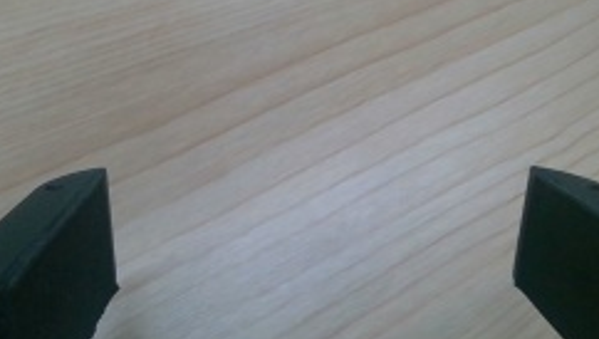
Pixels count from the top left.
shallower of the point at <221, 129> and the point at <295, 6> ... the point at <221, 129>
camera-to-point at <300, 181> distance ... 14.2 cm
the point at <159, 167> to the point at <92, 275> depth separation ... 5.1 cm
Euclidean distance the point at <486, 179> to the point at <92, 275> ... 10.8 cm
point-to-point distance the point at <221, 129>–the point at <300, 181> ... 2.6 cm
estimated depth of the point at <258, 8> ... 16.9 cm
